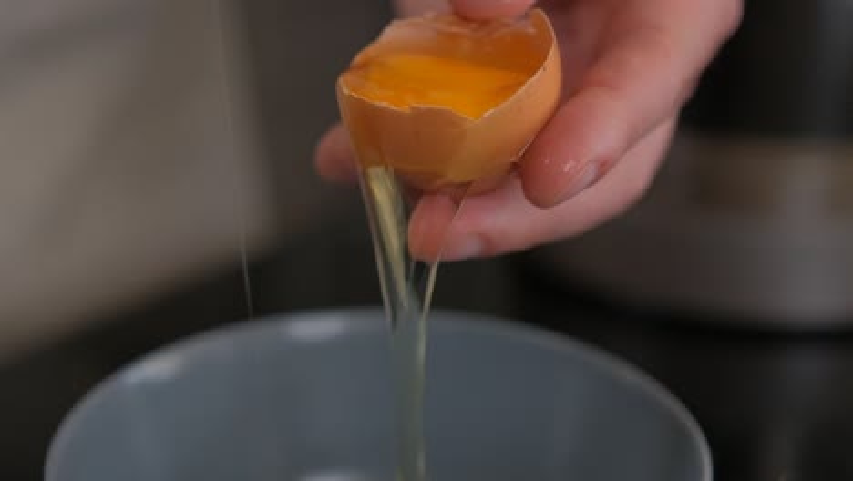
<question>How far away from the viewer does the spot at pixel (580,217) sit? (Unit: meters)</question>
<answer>0.488 meters from the camera.</answer>
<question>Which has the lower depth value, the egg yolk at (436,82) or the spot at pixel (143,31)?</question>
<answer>I'd say the egg yolk at (436,82).</answer>
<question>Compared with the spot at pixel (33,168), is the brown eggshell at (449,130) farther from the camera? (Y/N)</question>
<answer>N.</answer>
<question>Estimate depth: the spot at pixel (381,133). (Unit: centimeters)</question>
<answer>40.6 centimeters or so.</answer>
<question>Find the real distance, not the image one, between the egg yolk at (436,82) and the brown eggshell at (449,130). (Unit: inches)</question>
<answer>Straight line: 0.8 inches.</answer>
